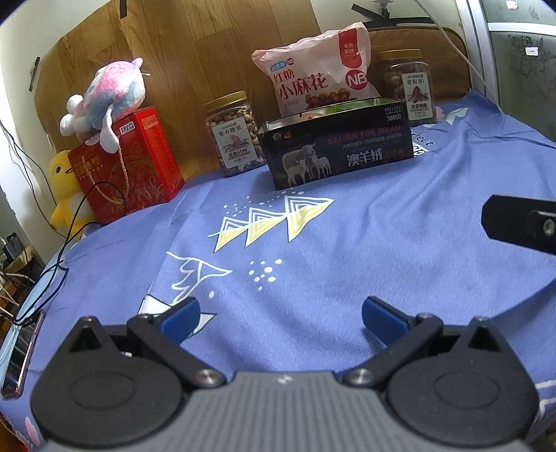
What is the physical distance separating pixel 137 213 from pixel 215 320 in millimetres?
357

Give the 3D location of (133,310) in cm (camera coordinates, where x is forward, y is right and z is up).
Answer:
(21.8, -14.8, -7.1)

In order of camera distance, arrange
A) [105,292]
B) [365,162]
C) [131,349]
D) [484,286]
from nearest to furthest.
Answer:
[131,349], [484,286], [105,292], [365,162]

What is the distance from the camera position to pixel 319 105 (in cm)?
44.0

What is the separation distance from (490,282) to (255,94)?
530mm

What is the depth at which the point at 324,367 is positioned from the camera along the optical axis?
134 mm

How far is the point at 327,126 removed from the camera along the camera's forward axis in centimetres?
29.5

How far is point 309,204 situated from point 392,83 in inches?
13.42

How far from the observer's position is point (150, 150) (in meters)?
0.42

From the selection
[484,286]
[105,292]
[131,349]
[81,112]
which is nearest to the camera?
[131,349]

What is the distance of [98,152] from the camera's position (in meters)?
0.39

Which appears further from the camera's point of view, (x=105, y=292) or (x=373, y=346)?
(x=105, y=292)

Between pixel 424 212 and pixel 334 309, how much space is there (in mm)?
128

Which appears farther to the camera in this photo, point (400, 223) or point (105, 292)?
point (105, 292)

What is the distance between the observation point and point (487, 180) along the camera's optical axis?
22.2 cm

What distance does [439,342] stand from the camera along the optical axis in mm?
78

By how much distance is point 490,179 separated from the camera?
0.725 ft

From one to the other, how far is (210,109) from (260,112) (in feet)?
0.41

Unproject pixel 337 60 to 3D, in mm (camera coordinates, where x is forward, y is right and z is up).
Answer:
(401, 101, 338)

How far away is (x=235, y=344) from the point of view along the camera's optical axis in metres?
0.16

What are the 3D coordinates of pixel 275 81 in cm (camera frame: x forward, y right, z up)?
(43.6, -1.7, 30.4)

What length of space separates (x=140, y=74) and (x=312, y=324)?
0.56 metres

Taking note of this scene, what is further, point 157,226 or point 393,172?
point 157,226
